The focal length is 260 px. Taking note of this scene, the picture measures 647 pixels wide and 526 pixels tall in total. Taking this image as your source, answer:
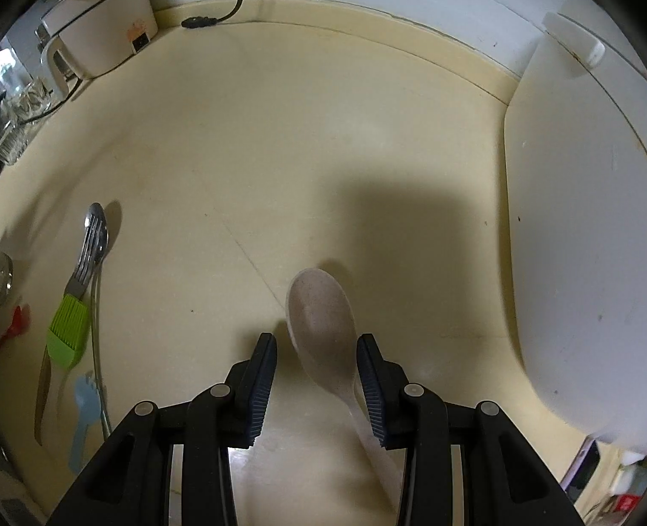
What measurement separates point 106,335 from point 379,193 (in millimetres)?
201

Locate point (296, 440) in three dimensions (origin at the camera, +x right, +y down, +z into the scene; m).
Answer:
(-0.014, 0.093, 0.116)

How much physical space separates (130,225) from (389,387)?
181mm

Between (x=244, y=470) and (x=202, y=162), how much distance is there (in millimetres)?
198

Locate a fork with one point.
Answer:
[89,249]

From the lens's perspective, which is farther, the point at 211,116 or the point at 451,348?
the point at 211,116

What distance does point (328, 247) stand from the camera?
14.9 cm

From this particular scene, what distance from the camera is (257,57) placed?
0.208 metres

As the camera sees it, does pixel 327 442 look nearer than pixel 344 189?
Yes

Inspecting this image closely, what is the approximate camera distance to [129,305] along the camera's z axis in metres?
0.129

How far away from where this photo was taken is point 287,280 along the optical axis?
14.1 cm

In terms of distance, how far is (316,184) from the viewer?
16.1 cm

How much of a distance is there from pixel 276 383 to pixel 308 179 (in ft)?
0.400

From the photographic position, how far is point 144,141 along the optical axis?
0.551 feet

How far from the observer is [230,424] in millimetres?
65

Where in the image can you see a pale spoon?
[323,326]

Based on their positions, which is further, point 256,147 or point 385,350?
point 256,147

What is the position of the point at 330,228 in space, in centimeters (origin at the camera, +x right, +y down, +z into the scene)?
(0.4, -2.0, 15.2)

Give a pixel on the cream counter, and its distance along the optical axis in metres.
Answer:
[276, 155], 0.166 metres

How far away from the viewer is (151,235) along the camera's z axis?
0.144 m
